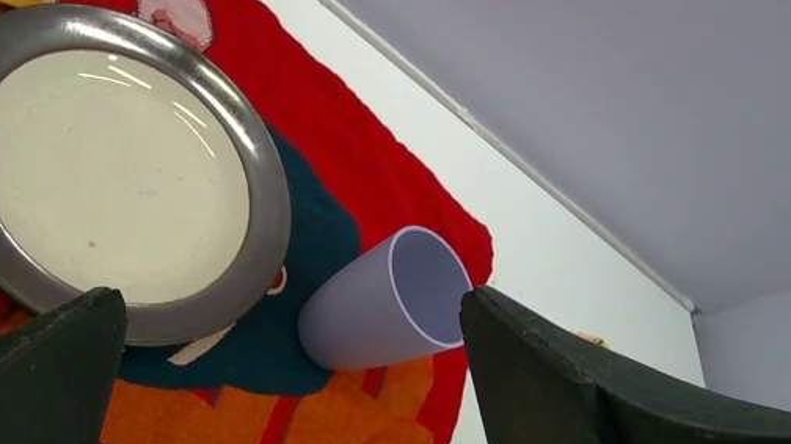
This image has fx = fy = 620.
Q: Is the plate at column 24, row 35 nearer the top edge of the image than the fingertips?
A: Yes.
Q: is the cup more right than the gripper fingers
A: Yes.
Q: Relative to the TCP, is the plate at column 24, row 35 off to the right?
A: No.
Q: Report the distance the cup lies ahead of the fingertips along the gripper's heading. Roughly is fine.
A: It's 4 inches.
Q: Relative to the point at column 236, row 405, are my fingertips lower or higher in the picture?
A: In the picture, the fingertips appear higher than the point at column 236, row 405.
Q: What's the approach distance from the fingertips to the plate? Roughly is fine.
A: Looks like 9 inches.
